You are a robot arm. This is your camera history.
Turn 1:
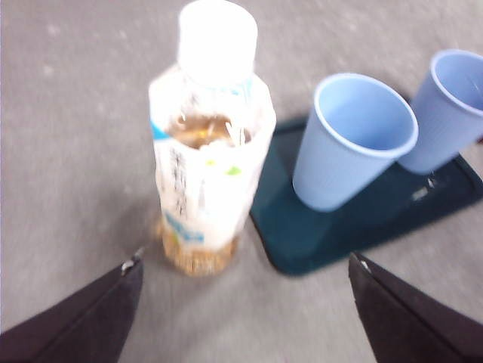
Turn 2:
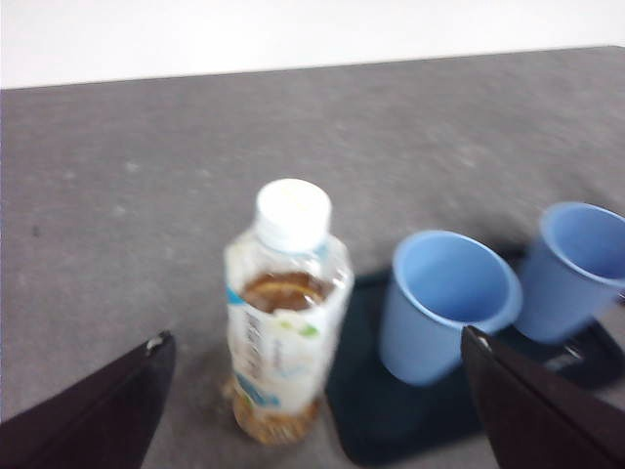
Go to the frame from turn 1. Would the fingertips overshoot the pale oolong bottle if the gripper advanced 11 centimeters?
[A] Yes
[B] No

[A]

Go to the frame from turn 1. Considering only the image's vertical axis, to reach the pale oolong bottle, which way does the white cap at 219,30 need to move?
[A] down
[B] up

[A]

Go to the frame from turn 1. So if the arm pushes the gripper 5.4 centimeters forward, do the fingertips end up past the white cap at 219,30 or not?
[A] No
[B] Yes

[B]

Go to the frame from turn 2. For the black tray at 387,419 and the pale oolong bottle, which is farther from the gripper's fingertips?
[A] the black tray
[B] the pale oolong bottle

[A]

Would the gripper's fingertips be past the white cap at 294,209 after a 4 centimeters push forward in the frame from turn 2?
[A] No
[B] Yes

[A]

